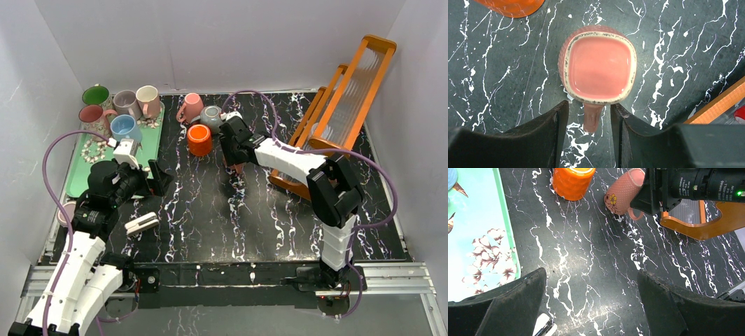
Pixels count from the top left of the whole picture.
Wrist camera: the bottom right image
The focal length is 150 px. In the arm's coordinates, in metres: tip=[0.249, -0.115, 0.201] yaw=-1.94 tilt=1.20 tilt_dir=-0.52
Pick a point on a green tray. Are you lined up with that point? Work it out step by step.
Green tray: pixel (479, 220)
Going straight down, the gripper lands at: (559, 286)
Error right in the image ≈ -0.163 m
Error up in the image ≈ 0.117 m
Image right, in the arm's axes = (cos(yaw), sin(yaw)) = (cos(-1.94), sin(-1.94)) = (-0.361, -0.933)
Image up, in the arm's axes = (-sin(yaw), cos(yaw)) = (0.933, -0.361)
Move = error right × image right + error up × image up = -0.163 × (-0.361, -0.933) + 0.117 × (0.933, -0.361) = (0.168, 0.110) m
New position = tip + move = (0.249, -0.115) + (0.168, 0.110) = (0.417, -0.005) m
Length of the move = √(0.168² + 0.110²) = 0.201 m
Lined up (within 0.02 m)? 0.201 ≥ 0.02, so no
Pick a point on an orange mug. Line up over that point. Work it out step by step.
Orange mug: pixel (572, 182)
Going straight down, the gripper lands at: (559, 286)
Error right in the image ≈ 0.002 m
Error up in the image ≈ 0.212 m
Image right, in the arm's axes = (cos(yaw), sin(yaw)) = (cos(-1.94), sin(-1.94)) = (-0.361, -0.933)
Image up, in the arm's axes = (-sin(yaw), cos(yaw)) = (0.933, -0.361)
Move = error right × image right + error up × image up = 0.002 × (-0.361, -0.933) + 0.212 × (0.933, -0.361) = (0.197, -0.078) m
New position = tip + move = (0.249, -0.115) + (0.197, -0.078) = (0.446, -0.193) m
Length of the move = √(0.197² + (-0.078)²) = 0.212 m
Already lined up (within 0.02 m)? 0.212 ≥ 0.02, so no
